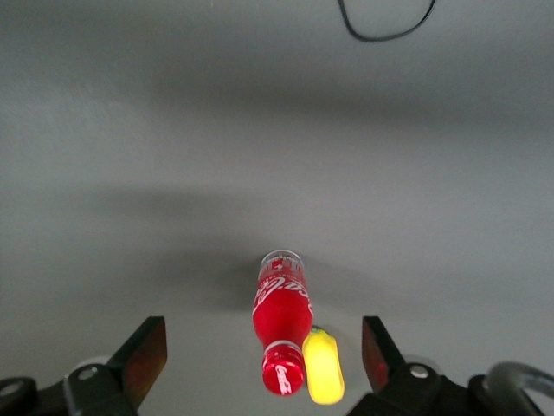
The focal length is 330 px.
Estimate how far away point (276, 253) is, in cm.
35.7
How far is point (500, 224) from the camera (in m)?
0.36
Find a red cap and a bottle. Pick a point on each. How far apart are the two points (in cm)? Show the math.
Red cap: at (283, 360), depth ~ 20.1 cm
Bottle: at (281, 314), depth ~ 24.0 cm
Offset across the image ~ 1.6 cm
Depth offset = 24.0 - 20.1 = 3.9 cm
Total distance = sqrt(offset across the image**2 + depth offset**2) = sqrt(1.6**2 + 3.9**2) = 4.2 cm
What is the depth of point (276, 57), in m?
0.33
